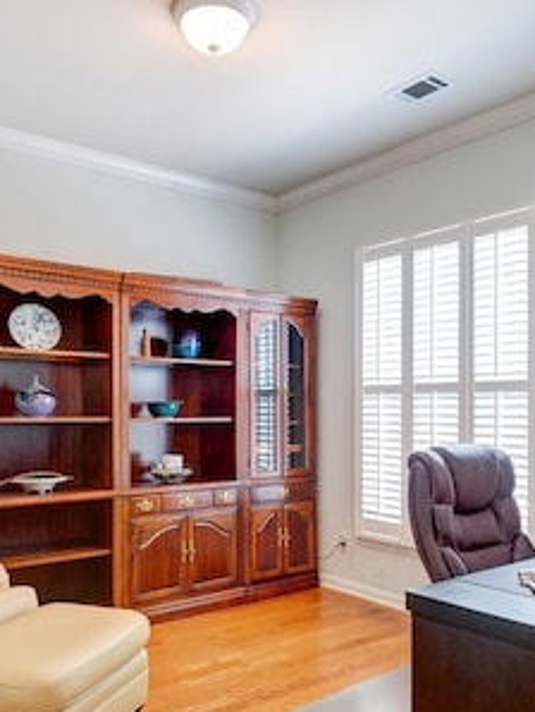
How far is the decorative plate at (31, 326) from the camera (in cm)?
381.4
